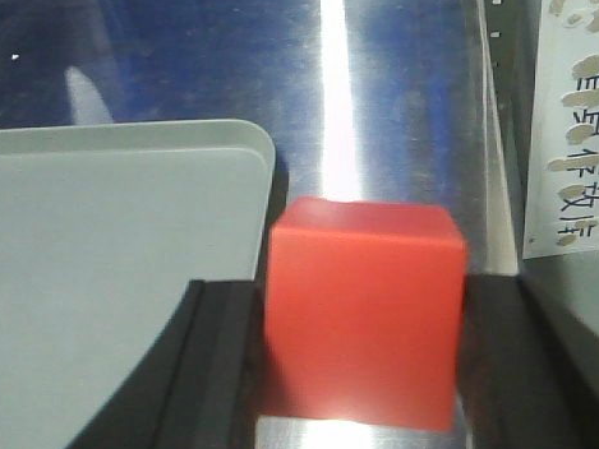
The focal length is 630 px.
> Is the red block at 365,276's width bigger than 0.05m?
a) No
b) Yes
a
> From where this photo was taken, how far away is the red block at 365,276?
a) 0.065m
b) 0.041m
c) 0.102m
c
